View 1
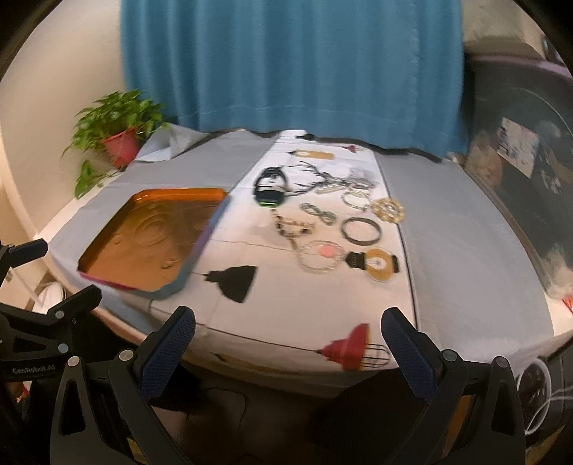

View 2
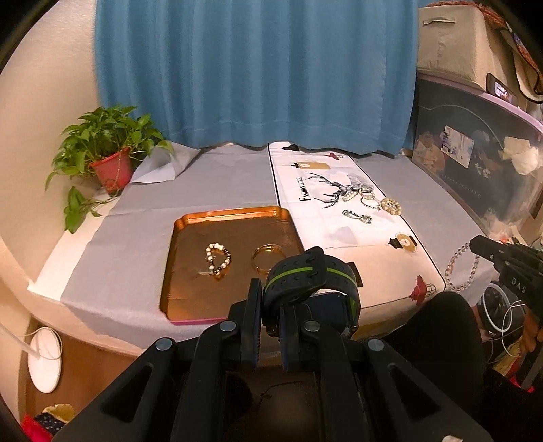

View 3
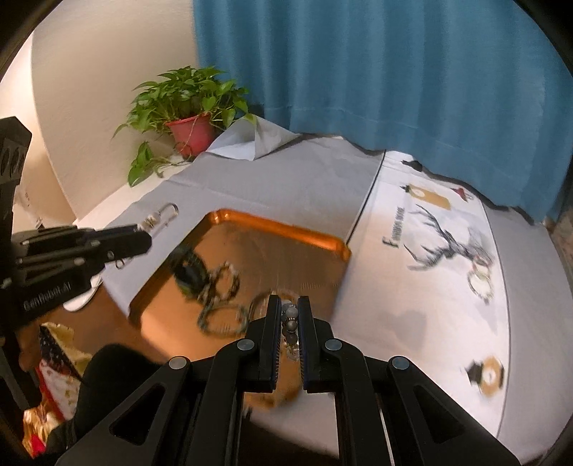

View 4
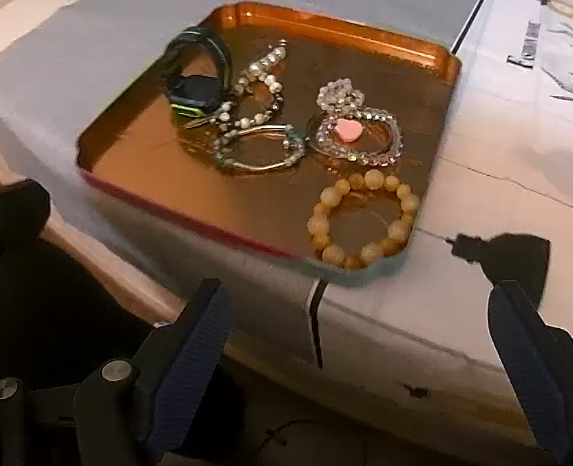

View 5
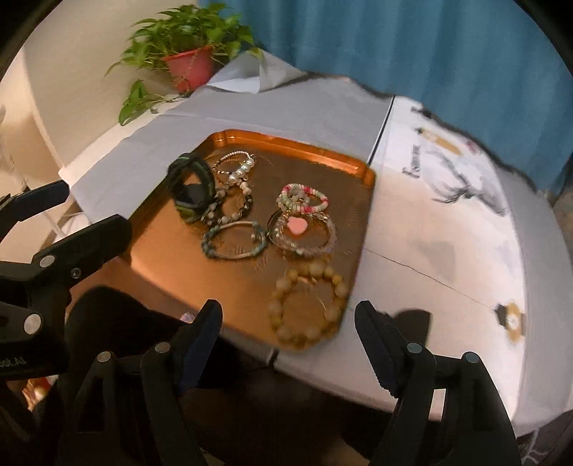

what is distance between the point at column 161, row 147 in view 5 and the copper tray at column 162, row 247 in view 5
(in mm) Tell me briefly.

They're about 229 millimetres apart.

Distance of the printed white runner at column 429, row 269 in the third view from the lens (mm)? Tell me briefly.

The depth is 289 millimetres.

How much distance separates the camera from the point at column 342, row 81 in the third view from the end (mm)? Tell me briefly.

About 500 millimetres.

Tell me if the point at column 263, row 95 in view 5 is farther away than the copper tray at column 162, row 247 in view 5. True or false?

true

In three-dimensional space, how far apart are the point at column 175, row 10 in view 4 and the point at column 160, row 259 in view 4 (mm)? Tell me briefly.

It comes to 300 millimetres.

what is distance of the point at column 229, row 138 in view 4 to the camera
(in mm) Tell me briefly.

The depth is 301 millimetres.

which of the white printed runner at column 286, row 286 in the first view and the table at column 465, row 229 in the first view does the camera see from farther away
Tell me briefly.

The table, I'd say.

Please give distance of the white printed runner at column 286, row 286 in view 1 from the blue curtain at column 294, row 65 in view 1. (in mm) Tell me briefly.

About 686 millimetres, straight-line.

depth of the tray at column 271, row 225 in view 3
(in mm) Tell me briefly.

Maybe 361 millimetres.

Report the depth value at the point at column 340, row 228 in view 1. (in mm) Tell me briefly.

336 millimetres or so.

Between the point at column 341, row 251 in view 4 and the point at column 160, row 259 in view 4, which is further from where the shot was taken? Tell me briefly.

It's the point at column 160, row 259 in view 4.

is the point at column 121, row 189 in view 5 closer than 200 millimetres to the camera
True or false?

false

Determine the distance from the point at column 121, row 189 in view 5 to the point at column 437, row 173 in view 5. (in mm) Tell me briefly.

roughly 521 millimetres

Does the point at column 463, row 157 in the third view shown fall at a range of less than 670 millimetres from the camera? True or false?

true

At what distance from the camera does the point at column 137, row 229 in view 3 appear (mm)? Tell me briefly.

I'd estimate 145 millimetres.

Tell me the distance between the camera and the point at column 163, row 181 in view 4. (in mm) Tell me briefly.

It's about 289 millimetres away.

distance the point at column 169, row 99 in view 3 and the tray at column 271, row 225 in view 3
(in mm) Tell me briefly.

Estimated: 477 millimetres.

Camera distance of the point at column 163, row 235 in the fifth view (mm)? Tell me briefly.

220 millimetres, roughly.

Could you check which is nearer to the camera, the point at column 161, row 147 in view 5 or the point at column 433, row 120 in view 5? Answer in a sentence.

The point at column 161, row 147 in view 5 is in front.

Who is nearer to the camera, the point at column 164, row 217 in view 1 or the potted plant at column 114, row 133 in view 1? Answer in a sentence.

The nearer one is the point at column 164, row 217 in view 1.

